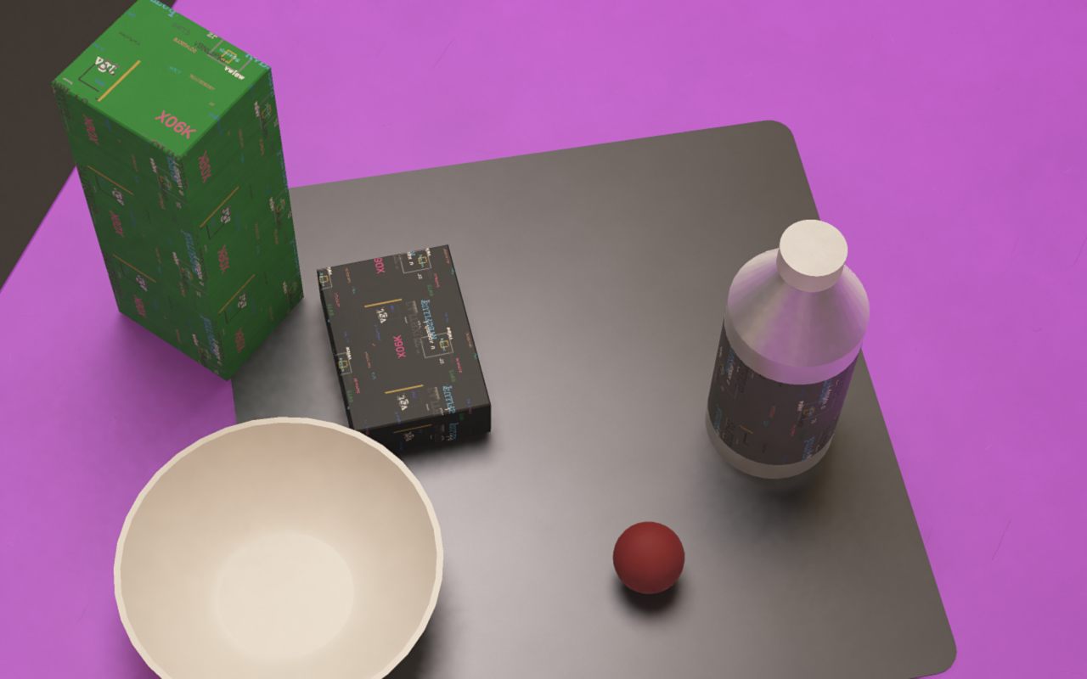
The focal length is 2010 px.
Could you work out the distance between the box near (184, 182) and the ball near (649, 558), in m? Return JSON.
Answer: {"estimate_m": 0.28}
Tell me if the ball near (649, 558) is nearer to the camera than 0.5 m. Return JSON.
Answer: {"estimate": false}
Checking: how far is the box near (184, 182) from my camera right now, in m? Return JSON.
Answer: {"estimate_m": 0.88}
